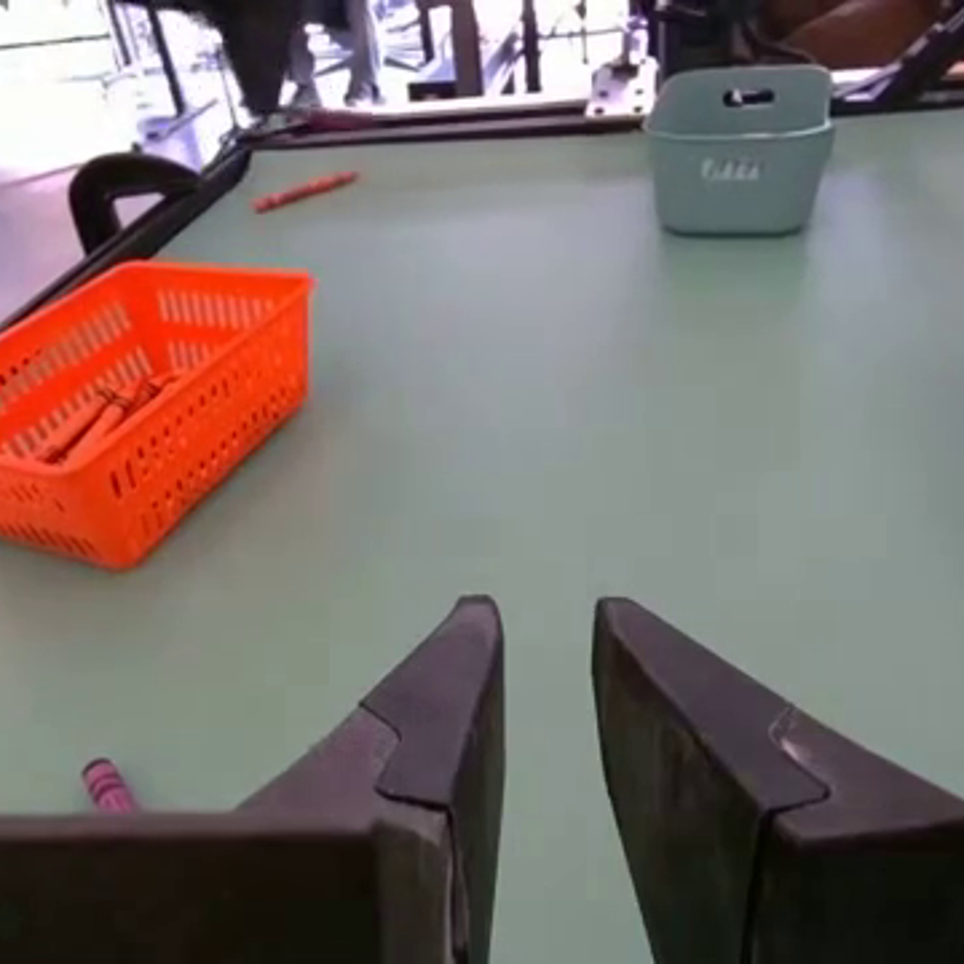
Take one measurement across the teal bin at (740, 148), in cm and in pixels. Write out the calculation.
Real size ≈ 10.5 cm
Edge pixels: (648, 156), (832, 146)
Size in the image = √((832 - 648)² + (156 - 146)²) = 184 px
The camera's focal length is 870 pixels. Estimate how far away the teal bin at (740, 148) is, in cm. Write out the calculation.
Distance = focal length · real size / size in the image = 870 · 10.5 / 184 = 49.6 cm
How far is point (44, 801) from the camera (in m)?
0.257
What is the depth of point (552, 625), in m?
0.292
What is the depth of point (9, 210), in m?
3.533
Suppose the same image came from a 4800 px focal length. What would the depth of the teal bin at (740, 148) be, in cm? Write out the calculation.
Distance = focal length · real size / size in the image = 4800 · 10.5 / 184 = 273.9 cm
